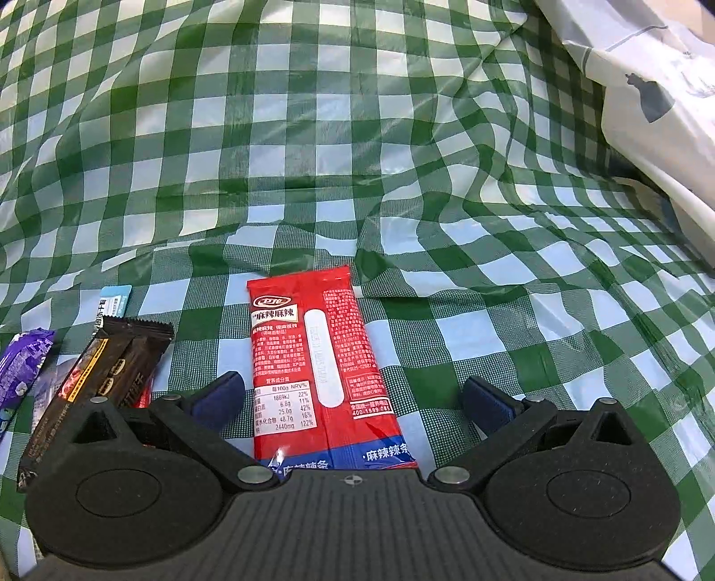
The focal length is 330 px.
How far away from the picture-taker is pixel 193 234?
24.9cm

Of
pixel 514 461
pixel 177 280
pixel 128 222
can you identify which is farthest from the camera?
pixel 128 222

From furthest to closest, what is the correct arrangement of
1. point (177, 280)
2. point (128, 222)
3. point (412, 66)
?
1. point (412, 66)
2. point (128, 222)
3. point (177, 280)

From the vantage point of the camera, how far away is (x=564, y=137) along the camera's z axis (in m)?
0.35

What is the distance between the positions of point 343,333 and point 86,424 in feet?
0.40

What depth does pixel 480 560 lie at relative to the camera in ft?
0.11

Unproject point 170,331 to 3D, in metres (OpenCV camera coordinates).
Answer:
(-0.094, 0.017, 0.152)

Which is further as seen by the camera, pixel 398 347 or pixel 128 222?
pixel 128 222

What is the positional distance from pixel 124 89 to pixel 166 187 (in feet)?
0.38

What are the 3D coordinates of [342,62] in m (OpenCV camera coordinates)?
(-0.012, -0.231, 0.269)

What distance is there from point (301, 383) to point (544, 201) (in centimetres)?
31.4

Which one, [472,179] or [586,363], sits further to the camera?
[472,179]

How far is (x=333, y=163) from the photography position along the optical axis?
0.936ft

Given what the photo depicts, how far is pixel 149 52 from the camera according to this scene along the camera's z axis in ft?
0.68

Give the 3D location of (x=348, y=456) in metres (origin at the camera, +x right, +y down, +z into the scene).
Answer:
(-0.002, 0.060, 0.117)

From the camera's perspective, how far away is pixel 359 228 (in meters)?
0.25

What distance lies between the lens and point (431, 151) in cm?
29.0

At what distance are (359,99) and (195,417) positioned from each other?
11.86 inches

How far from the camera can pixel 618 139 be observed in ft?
0.97

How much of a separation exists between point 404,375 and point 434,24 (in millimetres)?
370

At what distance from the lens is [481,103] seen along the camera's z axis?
29.3cm

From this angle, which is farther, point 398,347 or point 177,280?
point 177,280

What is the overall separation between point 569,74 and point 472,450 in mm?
528
